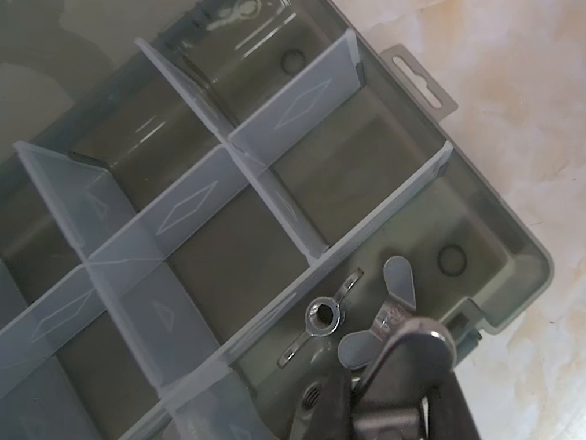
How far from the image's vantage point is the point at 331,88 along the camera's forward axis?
196 millimetres

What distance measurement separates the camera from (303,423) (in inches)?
7.50

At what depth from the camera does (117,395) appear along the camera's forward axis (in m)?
0.239

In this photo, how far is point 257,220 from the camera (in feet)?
0.740

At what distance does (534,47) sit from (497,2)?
3.4cm

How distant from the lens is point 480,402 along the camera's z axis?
0.617 feet

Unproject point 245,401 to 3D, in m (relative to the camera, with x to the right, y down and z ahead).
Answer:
(-0.019, 0.081, 0.210)

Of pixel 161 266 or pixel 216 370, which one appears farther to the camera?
pixel 161 266

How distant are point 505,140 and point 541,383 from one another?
0.119 meters

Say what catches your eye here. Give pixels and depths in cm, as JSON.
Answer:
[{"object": "wing nut", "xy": [409, 353], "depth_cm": 8.2}]

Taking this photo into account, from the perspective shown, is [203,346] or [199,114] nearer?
[199,114]

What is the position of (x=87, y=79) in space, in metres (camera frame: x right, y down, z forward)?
(-0.122, -0.083, 0.267)

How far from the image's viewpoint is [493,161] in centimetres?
19.4

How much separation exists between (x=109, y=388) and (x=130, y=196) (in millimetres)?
94

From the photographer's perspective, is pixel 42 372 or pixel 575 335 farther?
pixel 42 372

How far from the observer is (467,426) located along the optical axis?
72 mm

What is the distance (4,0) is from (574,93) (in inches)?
14.25

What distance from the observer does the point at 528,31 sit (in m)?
0.193
